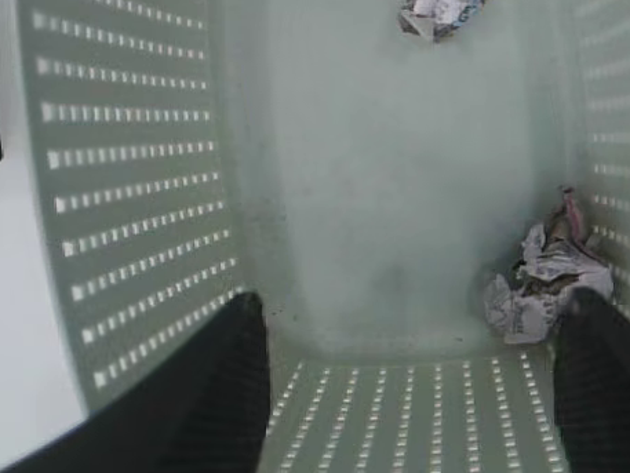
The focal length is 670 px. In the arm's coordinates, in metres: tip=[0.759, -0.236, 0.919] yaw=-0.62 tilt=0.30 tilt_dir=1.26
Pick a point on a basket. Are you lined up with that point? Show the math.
Basket: pixel (122, 139)
Going straight down, the gripper lands at: (434, 192)
Error right in the picture ≈ -0.087 m
Error up in the picture ≈ 0.024 m
Picture right, in the arm's axes = (cos(yaw), sin(yaw)) = (cos(-0.62), sin(-0.62)) = (0.814, -0.581)
Picture up, in the arm's axes = (-sin(yaw), cos(yaw)) = (0.581, 0.814)
Move = error right × picture right + error up × picture up = -0.087 × (0.814, -0.581) + 0.024 × (0.581, 0.814) = (-0.057, 0.070) m
New position = tip + move = (0.759, -0.236) + (-0.057, 0.070) = (0.702, -0.166) m
Length of the move = √((-0.057)² + 0.070²) = 0.090 m
Lined up (within 0.02 m)? 0.090 ≥ 0.02, so no
